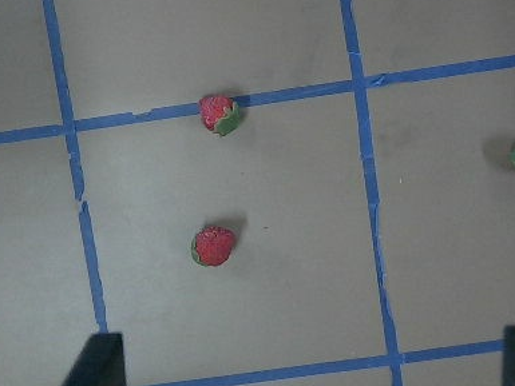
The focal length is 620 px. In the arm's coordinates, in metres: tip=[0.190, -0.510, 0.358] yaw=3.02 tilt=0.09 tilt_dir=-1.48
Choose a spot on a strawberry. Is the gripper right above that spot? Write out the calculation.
Strawberry: pixel (221, 112)
Going straight down, the gripper lands at: (290, 181)
Error right in the image ≈ -0.054 m
Error up in the image ≈ 0.059 m
Image right, in the arm's axes = (cos(yaw), sin(yaw)) = (cos(3.02), sin(3.02)) = (-0.993, 0.121)
Image up, in the arm's axes = (-sin(yaw), cos(yaw)) = (-0.121, -0.993)
Move = error right × image right + error up × image up = -0.054 × (-0.993, 0.121) + 0.059 × (-0.121, -0.993) = (0.046, -0.065) m
Goal = tip + move = (0.190, -0.510) + (0.046, -0.065) = (0.236, -0.575) m
Length of the move = √(0.046² + (-0.065)²) = 0.080 m
Lined up (within 0.02 m)? 0.080 ≥ 0.02, so no
